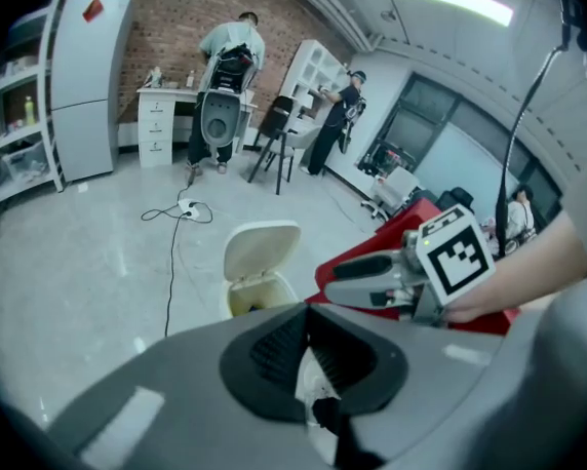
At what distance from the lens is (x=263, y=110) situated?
195.8cm

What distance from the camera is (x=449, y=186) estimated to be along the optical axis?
1.807 m

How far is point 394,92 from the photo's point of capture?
5.523 ft

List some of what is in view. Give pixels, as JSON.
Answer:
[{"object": "fridge", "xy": [85, 84]}]

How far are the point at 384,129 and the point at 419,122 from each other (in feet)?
2.220

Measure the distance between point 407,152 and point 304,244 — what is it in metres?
2.711

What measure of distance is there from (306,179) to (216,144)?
1.467 meters

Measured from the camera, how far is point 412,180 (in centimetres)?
197.7

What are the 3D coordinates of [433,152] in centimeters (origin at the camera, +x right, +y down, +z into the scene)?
(240.0, -141.4, 184.2)

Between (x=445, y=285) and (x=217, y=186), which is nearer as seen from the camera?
(x=445, y=285)

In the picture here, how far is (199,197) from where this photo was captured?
117.9cm

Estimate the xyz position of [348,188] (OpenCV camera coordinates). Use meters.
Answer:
(1.051, -0.900, 2.781)

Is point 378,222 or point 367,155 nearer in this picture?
point 378,222

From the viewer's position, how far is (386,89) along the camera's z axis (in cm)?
174.5

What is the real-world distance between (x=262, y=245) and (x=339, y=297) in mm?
226

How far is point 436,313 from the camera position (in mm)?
112

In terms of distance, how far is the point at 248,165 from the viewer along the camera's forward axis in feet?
6.268

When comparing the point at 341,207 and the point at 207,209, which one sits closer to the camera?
the point at 207,209
